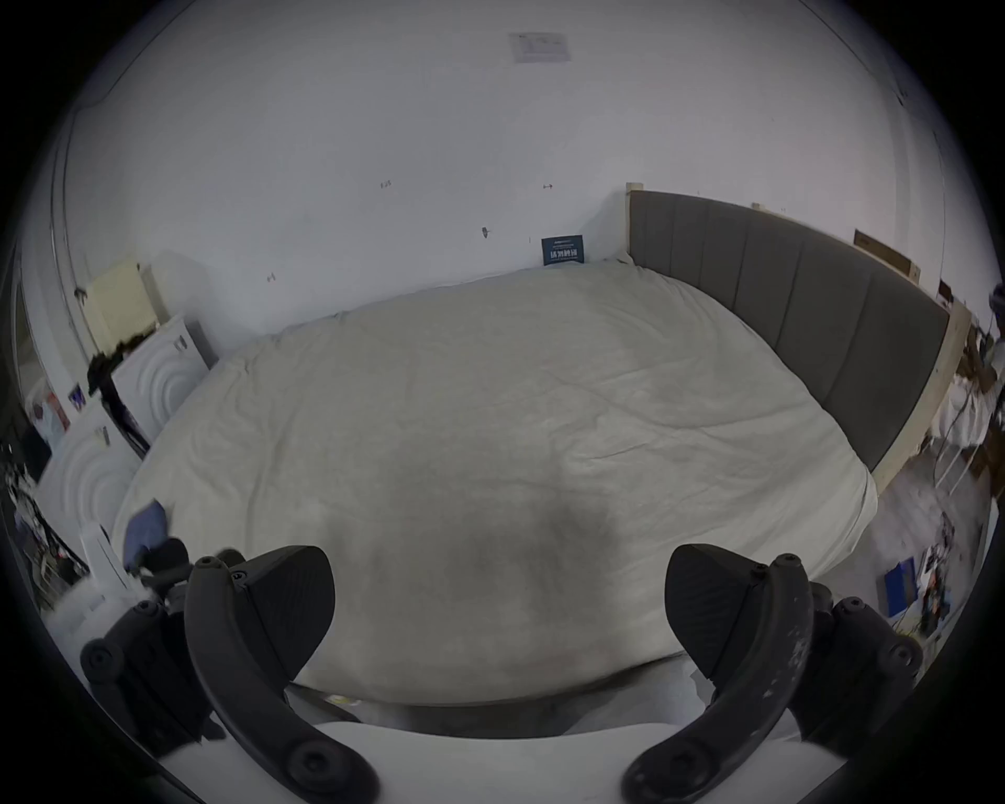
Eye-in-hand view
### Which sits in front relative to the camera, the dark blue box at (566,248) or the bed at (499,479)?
bed

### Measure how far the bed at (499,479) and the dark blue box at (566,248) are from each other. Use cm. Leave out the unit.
108.7

